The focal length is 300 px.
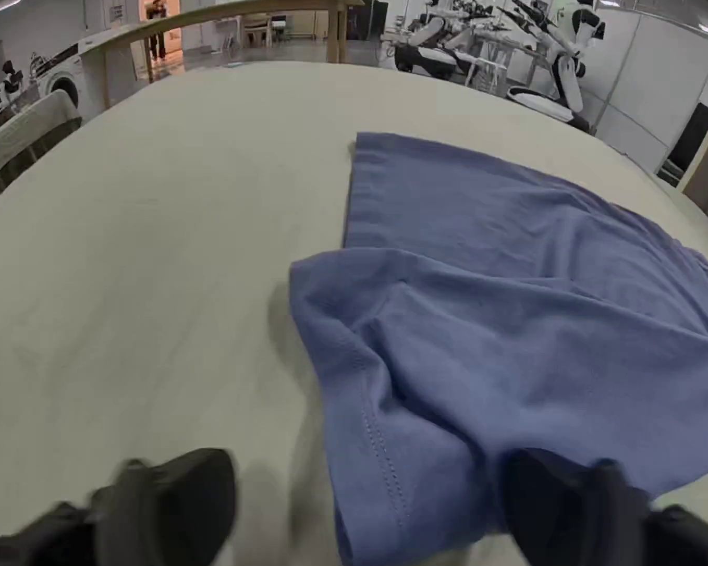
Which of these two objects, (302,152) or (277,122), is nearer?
(302,152)

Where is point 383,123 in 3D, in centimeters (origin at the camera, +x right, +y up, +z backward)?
(3.6, 21.1, -35.5)

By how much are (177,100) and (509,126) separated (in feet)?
2.104

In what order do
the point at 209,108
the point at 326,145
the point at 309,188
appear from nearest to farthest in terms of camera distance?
1. the point at 309,188
2. the point at 326,145
3. the point at 209,108

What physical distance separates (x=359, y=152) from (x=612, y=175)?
0.542 m

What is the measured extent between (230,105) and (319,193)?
32.3 centimetres

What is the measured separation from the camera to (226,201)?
0.728 feet

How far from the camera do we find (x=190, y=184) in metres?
0.238

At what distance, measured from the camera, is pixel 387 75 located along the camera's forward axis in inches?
25.27

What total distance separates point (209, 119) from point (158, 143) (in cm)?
8.6

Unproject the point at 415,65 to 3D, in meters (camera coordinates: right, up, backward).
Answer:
(0.643, 2.466, -2.733)

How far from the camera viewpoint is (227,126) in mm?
330

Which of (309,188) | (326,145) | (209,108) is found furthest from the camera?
(209,108)

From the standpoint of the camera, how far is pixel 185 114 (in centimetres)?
38.8

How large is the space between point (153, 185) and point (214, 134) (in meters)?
0.114

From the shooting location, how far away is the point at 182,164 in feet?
0.860

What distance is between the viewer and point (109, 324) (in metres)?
0.151

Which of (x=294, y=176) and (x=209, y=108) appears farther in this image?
(x=209, y=108)

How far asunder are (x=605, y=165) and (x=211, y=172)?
728mm

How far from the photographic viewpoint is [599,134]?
7.121 feet

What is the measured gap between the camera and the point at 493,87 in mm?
2413

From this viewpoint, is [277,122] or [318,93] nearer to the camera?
[277,122]

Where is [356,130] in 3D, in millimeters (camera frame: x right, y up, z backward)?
(1, 184, -329)
